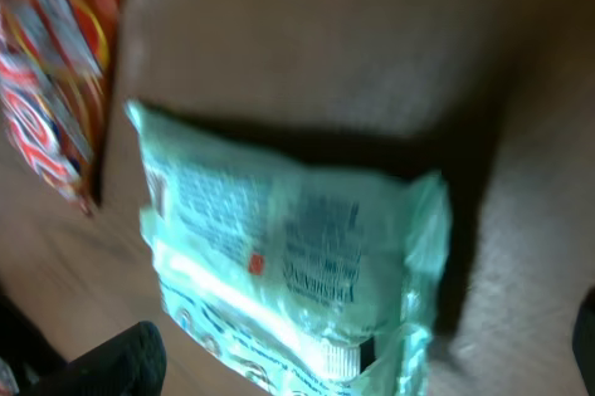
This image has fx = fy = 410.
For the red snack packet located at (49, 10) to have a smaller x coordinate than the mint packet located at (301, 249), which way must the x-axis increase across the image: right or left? right
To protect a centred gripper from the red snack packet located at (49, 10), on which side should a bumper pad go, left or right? left
